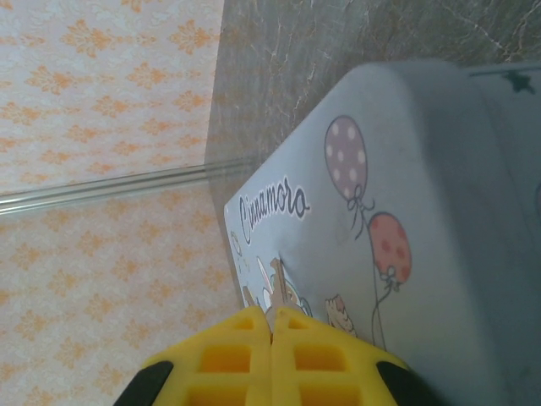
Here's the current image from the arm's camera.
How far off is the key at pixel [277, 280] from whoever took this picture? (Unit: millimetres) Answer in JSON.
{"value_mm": 129}
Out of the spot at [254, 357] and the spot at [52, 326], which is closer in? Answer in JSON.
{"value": "spot at [254, 357]"}
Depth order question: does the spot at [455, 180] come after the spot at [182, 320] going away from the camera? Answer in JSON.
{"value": false}
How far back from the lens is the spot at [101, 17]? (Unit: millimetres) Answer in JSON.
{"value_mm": 373}
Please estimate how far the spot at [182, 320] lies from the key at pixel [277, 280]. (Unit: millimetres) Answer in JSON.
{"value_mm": 675}
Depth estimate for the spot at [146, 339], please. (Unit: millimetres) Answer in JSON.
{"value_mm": 699}
